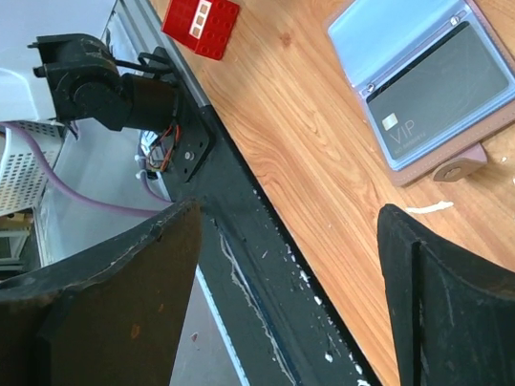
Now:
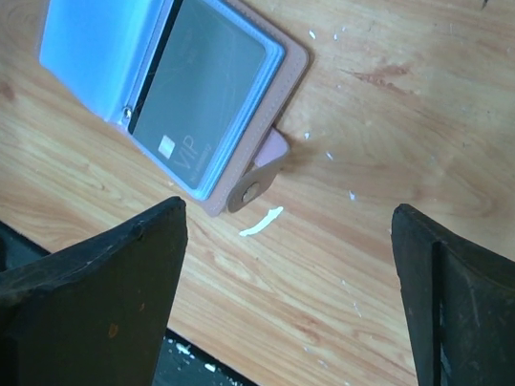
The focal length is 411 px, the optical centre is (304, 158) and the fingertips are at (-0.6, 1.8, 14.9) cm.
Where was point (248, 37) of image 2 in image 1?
[500, 72]
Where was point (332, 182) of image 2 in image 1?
[506, 201]
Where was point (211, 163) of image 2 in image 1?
[418, 147]
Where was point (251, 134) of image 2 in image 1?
[461, 139]
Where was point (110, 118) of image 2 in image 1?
[355, 87]
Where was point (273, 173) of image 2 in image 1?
[467, 171]
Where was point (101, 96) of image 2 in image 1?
[359, 70]
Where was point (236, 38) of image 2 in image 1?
[489, 69]
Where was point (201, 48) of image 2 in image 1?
[457, 65]
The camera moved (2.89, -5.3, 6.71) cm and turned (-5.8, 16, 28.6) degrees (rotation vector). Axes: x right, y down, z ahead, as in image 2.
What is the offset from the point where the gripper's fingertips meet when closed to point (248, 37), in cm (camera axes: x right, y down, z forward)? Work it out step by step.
Match in image 1: (500, 72)
Lens distortion: small
With the camera's turn undone = (500, 72) rotated by (5.8, -16, -28.6) degrees = (311, -17)
Shift in x = 311 - 248 = 63 px
Pixels from centre = 311 - 304 = 7 px
Depth = (focal length * move right - pixels from centre * move ahead) / shift = (411 * 2.89 - 7 * 6.71) / 63 = (1187.79 - 46.97) / 63 = 1140.82 / 63 = 18.1 cm
Right of the camera = (x - centre x) * depth / focal length = (248 - 304) * 18.1 / 411 = -2.5 cm
Down from the camera = (y - centre y) * depth / focal length = (37 - 158) * 18.1 / 411 = -5.3 cm
Offset = (right, down, depth) - fingertips = (-2.5, -5.3, 18.1) - (-0.6, 1.8, 14.9) = (-1.9, -7.1, 3.2) cm
Between the fingers? no
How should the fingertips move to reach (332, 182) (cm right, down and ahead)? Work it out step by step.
Match in image 1: (506, 201)
Lens distortion: small
With the camera's turn undone = (506, 201) rotated by (5.8, -16, -28.6) degrees = (369, 92)
Shift in y = 92 - 182 = -90 px
Pixels from centre = 92 - 158 = -66 px
Depth = (focal length * move down - pixels from centre * move ahead) / shift = (411 * (-5.3) - (-66) * 6.71) / (-90) = (-2178.3 - (-442.86)) / (-90) = -1735.44 / (-90) = 19.3 cm
Right of the camera = (x - centre x) * depth / focal length = (332 - 304) * 19.3 / 411 = 1.3 cm
Down from the camera = (y - centre y) * depth / focal length = (182 - 158) * 19.3 / 411 = 1.1 cm
Offset = (right, down, depth) - fingertips = (1.3, 1.1, 19.3) - (-0.6, 1.8, 14.9) = (1.9, -0.7, 4.4) cm
Between the fingers? no
